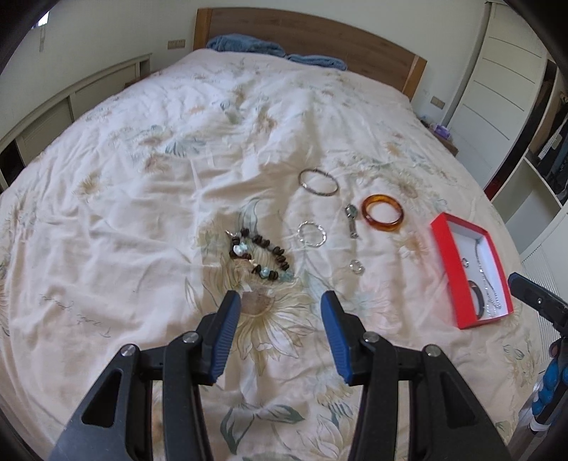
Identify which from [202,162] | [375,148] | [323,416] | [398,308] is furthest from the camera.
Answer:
[375,148]

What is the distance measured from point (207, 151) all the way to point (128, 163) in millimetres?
149

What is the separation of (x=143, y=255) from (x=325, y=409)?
0.239 metres

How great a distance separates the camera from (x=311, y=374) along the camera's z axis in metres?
0.181

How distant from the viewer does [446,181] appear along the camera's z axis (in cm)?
49.4

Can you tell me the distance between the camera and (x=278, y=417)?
0.139m

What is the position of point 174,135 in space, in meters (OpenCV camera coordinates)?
(-0.217, -0.211, 0.370)

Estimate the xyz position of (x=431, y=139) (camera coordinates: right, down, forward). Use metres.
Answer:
(0.756, -0.501, 0.817)

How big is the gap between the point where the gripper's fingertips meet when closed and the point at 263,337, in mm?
91

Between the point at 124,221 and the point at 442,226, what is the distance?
48.6 cm

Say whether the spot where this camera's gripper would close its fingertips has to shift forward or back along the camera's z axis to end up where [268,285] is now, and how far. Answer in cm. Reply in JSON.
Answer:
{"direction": "forward", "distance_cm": 9.8}

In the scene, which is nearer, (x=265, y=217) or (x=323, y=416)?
(x=323, y=416)

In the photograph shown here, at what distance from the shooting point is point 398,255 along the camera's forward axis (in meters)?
0.290

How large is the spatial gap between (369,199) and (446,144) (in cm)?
176.7

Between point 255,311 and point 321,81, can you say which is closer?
point 255,311

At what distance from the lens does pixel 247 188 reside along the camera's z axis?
0.286 metres

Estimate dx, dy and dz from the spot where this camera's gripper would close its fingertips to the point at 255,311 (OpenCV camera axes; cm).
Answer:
(-2.6, 3.8, 7.8)

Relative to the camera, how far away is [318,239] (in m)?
0.284

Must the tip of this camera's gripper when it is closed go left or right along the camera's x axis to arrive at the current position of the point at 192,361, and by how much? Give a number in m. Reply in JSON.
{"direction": "left", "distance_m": 0.031}

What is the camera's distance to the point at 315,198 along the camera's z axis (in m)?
0.331

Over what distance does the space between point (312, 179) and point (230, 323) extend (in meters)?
0.308

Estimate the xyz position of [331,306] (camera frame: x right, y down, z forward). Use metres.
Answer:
(0.024, 0.033, 0.100)

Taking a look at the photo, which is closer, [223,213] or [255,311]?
[255,311]

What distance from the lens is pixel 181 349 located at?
6.7 centimetres

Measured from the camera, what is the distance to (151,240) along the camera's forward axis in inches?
8.39

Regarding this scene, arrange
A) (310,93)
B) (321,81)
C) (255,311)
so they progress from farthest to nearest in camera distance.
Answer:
(321,81)
(310,93)
(255,311)

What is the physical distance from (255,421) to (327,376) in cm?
8.4
